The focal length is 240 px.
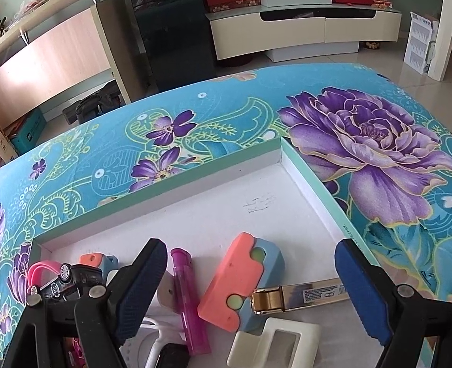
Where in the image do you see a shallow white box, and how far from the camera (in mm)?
[179,187], 222 mm

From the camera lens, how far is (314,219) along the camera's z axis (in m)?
0.19

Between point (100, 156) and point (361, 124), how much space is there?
333 millimetres

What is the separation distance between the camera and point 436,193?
167 millimetres

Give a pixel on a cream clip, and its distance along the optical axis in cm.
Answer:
(276, 355), 11.5 cm

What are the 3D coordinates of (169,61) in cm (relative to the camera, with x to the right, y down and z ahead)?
(-29.7, -60.7, 109.0)

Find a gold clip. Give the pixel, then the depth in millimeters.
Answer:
[298,296], 125 millimeters

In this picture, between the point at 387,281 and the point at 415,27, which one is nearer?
the point at 387,281

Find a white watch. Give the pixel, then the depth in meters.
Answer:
(158, 359), 0.114 meters

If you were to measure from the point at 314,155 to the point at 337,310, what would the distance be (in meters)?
0.15

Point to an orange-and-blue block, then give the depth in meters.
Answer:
(238, 284), 0.150 meters

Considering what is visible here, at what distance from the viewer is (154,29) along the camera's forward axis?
0.95m

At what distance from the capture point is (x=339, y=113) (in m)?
0.26

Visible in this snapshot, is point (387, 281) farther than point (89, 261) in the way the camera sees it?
No

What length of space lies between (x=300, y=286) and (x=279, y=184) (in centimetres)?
11.0

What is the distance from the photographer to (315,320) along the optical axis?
13.9cm

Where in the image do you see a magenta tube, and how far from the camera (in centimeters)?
[189,304], 15.0 centimeters

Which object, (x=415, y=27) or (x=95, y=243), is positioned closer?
(x=95, y=243)

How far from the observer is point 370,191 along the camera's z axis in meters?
0.19

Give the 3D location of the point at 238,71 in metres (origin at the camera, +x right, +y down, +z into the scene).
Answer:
(0.058, -0.640, 1.279)

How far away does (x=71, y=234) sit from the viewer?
0.22 meters

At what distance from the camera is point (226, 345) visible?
141 millimetres

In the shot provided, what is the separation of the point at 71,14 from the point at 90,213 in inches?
61.70
